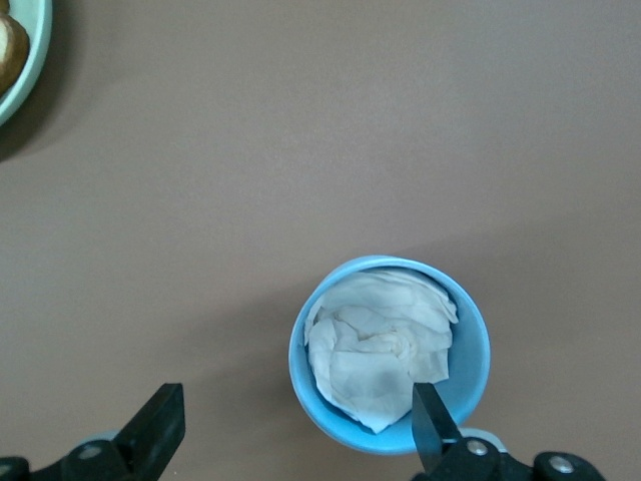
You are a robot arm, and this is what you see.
Query: Tell me the horizontal and vertical moves to align the end effector with the short muted blue cup at (462,391).
Result: 70 mm right; 1 mm down.
